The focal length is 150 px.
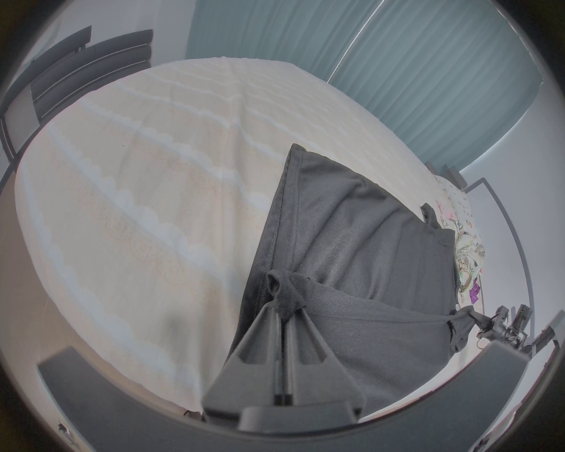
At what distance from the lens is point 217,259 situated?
0.106 meters

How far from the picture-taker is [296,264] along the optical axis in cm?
12.2

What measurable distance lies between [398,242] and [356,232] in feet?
0.345

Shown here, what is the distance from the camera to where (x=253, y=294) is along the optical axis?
0.102 m

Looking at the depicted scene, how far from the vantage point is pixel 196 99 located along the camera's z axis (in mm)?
183

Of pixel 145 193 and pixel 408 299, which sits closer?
pixel 145 193

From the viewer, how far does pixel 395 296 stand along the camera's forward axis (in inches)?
6.03

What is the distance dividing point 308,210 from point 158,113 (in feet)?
0.780

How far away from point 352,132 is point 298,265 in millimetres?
404

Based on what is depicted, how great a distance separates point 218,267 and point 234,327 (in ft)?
0.141

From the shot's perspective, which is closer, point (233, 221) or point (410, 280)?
point (233, 221)

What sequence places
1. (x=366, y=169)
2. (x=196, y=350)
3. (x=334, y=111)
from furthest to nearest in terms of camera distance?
(x=334, y=111), (x=366, y=169), (x=196, y=350)

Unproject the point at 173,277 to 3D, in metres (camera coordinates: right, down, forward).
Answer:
(-0.074, 0.035, 0.088)

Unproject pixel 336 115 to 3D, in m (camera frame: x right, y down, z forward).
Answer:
(0.161, -0.327, 0.377)

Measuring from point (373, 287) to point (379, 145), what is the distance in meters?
0.492

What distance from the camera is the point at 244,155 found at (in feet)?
0.531

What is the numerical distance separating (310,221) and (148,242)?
0.453 ft

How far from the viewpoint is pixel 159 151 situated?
4.78 inches

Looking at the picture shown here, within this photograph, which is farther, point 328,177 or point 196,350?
point 328,177

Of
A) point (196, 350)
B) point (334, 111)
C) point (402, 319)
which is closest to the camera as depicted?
point (196, 350)

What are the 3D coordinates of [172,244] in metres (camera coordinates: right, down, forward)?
(-0.079, 0.013, 0.097)

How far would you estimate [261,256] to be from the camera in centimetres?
11.8

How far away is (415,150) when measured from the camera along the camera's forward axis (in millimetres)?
1186
